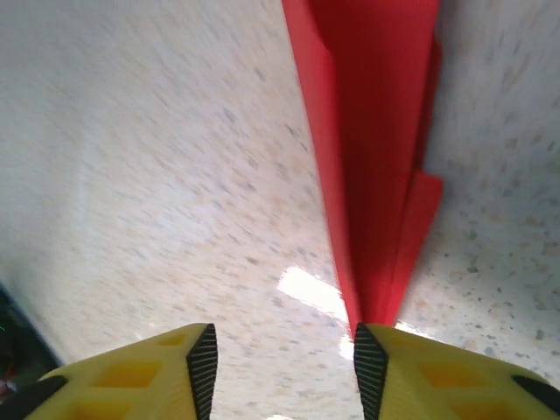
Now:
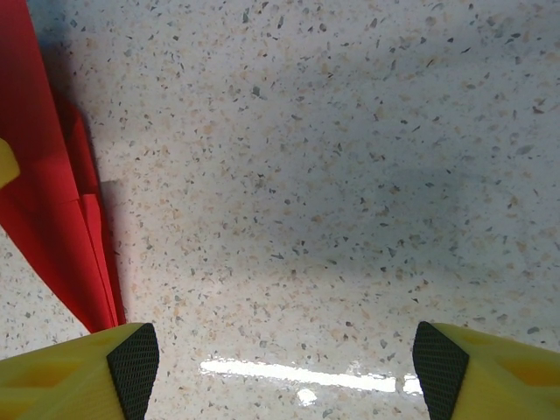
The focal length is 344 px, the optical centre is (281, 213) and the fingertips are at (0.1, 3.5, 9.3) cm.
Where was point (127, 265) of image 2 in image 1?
[423, 275]
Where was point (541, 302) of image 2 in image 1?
out of view
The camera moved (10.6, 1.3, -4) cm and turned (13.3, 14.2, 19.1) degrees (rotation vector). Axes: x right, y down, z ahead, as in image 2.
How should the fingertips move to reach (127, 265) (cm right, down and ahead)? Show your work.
Same point in image 1: (423, 275)
Lens distortion: small
Without the rotation = (423, 275) rotated by (-13.3, -14.2, -19.1) degrees = (362, 317)
Disparity in x = 362 - 127 = 235 px
Pixels from centre = 362 - 281 = 81 px
Depth = (focal length * move right - pixels from centre * move ahead) / disparity = (344 * 10.6 - 81 * (-4)) / 235 = (3646.4 - (-324)) / 235 = 3970.4 / 235 = 16.9 cm
Right of the camera = (x - centre x) * depth / focal length = (127 - 281) * 16.9 / 344 = -7.6 cm
Down from the camera = (y - centre y) * depth / focal length = (265 - 213) * 16.9 / 344 = 2.6 cm
Offset = (right, down, depth) - fingertips = (-7.6, 2.6, 16.9) - (0.1, 3.5, 9.3) = (-7.7, -0.9, 7.6) cm
If I closed now, would that point be between the fingertips? no
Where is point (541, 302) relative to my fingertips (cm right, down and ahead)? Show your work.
Same point in image 1: out of view, so can't triangulate
Depth by eye: about 11.0 cm
Right of the camera = (x - centre x) * depth / focal length = (541 - 281) * 11.0 / 344 = 8.3 cm
Down from the camera = (y - centre y) * depth / focal length = (302 - 213) * 11.0 / 344 = 2.8 cm
Offset = (right, down, depth) - fingertips = (8.3, 2.8, 11.0) - (0.1, 3.5, 9.3) = (8.2, -0.7, 1.7) cm
If I closed now, would that point be between the fingertips? no
